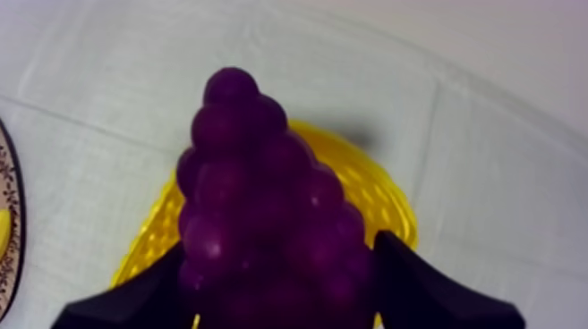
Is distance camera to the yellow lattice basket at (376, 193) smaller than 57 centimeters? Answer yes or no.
yes

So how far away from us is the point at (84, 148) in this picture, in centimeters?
30.3 centimeters

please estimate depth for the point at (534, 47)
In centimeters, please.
29.6 centimeters

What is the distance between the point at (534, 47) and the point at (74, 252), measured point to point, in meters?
0.523 meters

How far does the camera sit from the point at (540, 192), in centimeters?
35.9 centimeters

